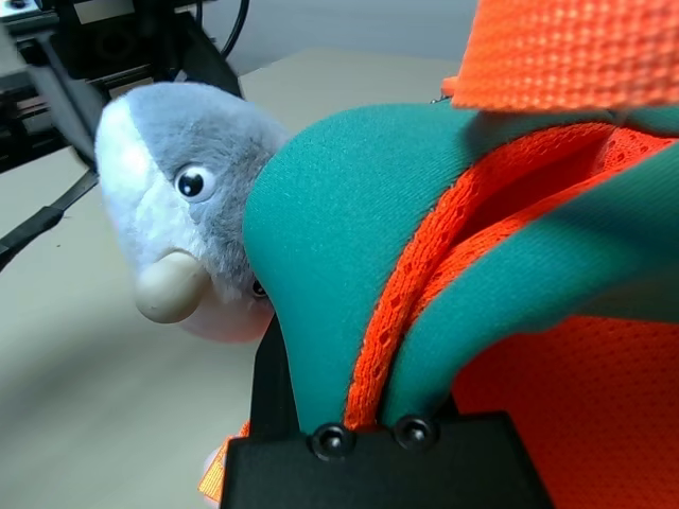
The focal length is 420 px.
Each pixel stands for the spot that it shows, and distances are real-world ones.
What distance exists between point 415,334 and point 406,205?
2.1cm

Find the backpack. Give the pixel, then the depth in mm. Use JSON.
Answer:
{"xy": [350, 211], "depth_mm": 72}

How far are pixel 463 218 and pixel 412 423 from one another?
0.034m

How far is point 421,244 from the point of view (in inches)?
2.62

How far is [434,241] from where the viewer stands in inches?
2.63

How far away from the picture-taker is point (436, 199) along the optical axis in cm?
6.8

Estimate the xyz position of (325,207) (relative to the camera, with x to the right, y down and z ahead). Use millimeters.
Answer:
(-2, -8, 74)

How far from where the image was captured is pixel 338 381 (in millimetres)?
70

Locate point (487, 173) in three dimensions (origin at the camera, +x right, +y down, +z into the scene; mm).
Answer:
(25, -13, 68)

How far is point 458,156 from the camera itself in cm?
6.9

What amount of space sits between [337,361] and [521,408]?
0.232 ft

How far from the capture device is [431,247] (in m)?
0.067

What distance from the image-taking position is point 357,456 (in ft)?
0.205

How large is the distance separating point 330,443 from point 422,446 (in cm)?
1.4

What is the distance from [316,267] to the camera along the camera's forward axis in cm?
7.4
